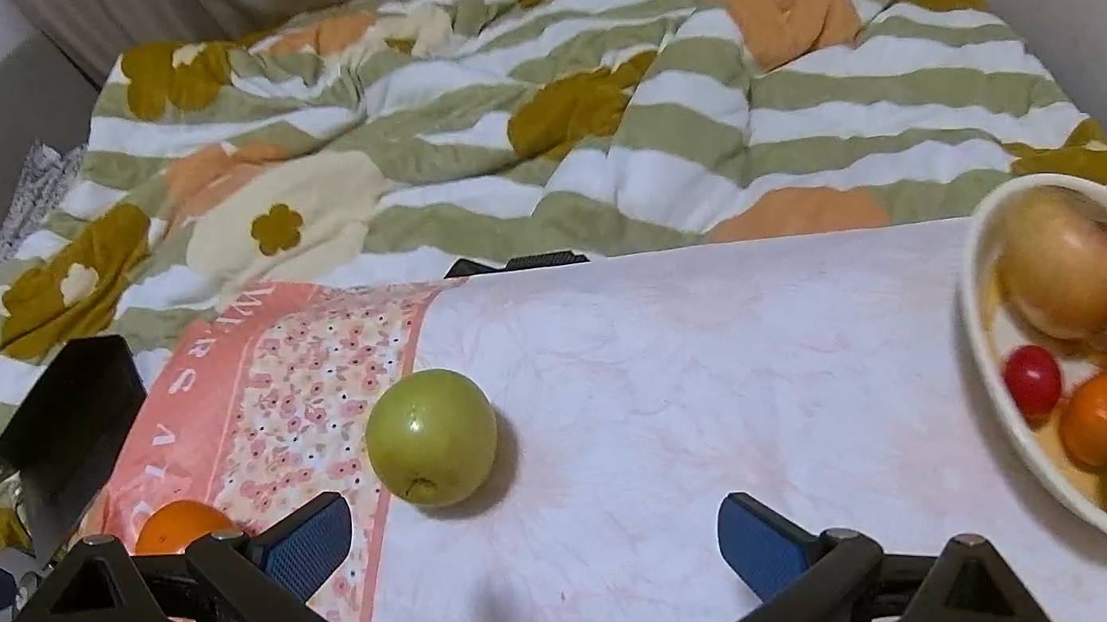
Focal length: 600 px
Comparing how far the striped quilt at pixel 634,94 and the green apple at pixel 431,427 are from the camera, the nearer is the green apple.
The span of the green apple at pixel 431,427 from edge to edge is 5 centimeters.
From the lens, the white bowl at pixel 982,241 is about 21 centimeters away.
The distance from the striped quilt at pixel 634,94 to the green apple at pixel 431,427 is 52 centimeters.
